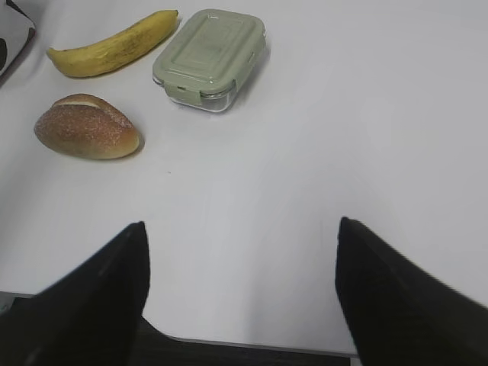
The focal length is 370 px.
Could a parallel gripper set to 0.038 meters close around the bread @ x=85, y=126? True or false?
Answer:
false
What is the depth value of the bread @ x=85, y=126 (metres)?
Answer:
0.386 meters
